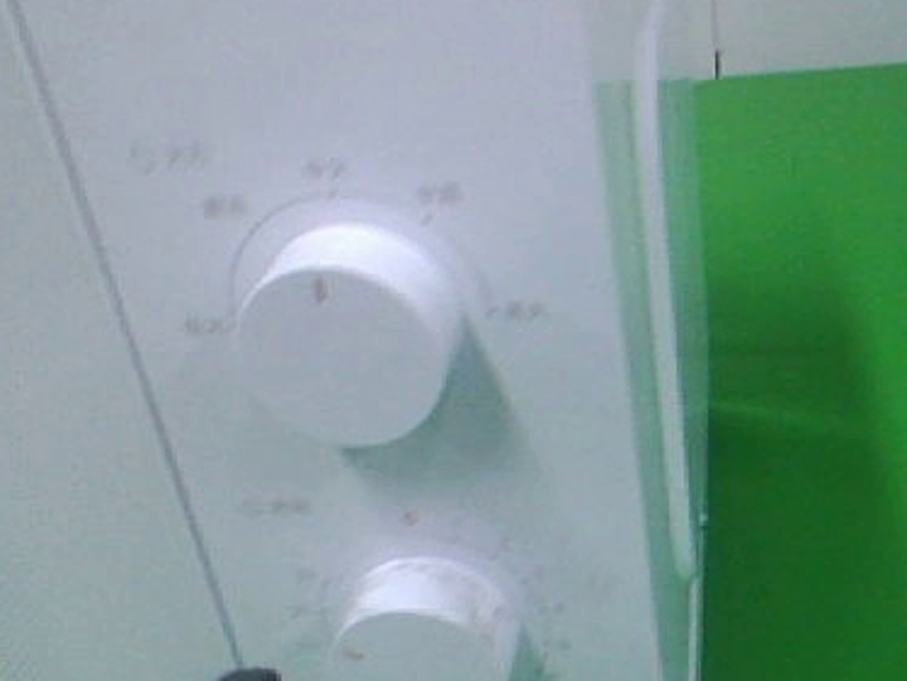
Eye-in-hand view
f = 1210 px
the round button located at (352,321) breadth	3.5 cm
